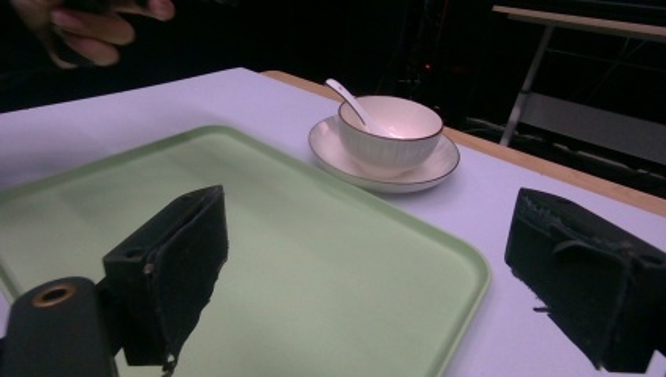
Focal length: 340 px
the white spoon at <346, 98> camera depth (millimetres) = 391
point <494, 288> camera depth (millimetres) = 274
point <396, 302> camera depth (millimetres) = 254
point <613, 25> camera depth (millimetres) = 1103
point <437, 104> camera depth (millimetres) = 2066
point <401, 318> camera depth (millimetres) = 242
